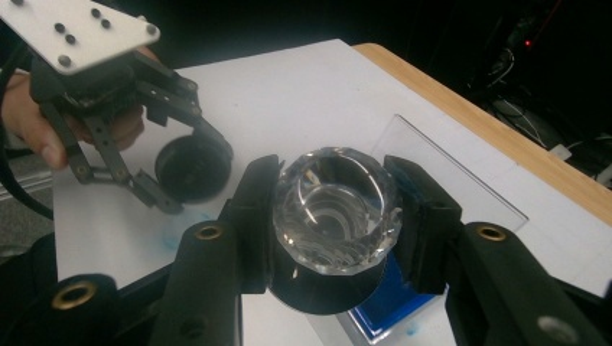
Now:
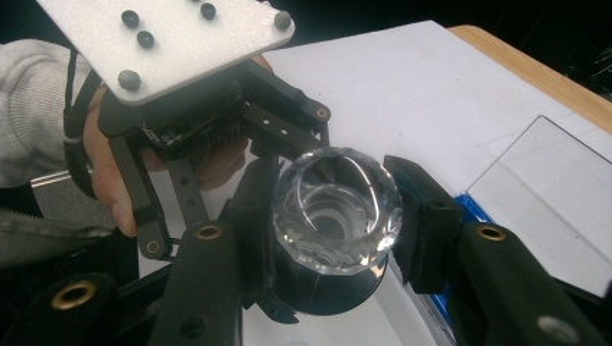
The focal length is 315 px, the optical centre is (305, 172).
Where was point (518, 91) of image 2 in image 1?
[405, 98]
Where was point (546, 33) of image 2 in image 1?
[448, 49]
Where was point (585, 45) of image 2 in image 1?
[479, 60]
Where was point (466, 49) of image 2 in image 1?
[366, 64]
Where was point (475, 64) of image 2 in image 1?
[372, 76]
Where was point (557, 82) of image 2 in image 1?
[438, 90]
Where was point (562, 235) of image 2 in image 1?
hidden
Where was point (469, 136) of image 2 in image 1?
[363, 136]
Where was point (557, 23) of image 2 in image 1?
[456, 41]
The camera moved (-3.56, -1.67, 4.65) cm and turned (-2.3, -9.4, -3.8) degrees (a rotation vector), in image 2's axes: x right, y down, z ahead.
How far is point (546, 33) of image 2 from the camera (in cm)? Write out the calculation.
Match in image 1: (448, 49)
Lens distortion: small
Without the rotation = (448, 49) rotated by (2.3, 9.4, 3.8) degrees = (529, 34)
Disparity in x = 529 − 546 = -17 px
Pixels from centre = 529 − 305 = 224 px
Depth = (focal length × move right − pixels from centre × move ahead) ÷ disparity = (315 × (-3.56) − 224 × 4.65) ÷ (-17) = (-1121.4 − 1041.6) ÷ (-17) = -2163 ÷ (-17) = 127.2 cm
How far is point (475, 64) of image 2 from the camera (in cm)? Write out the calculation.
Match in image 1: (372, 76)
Lens distortion: small
Without the rotation = (372, 76) rotated by (2.3, 9.4, 3.8) degrees = (437, 63)
Disparity in x = 437 − 475 = -38 px
Pixels from centre = 437 − 305 = 132 px
Depth = (focal length × move right − pixels from centre × move ahead) ÷ disparity = (315 × (-3.56) − 132 × 4.65) ÷ (-38) = (-1121.4 − 613.8) ÷ (-38) = -1735.2 ÷ (-38) = 45.7 cm
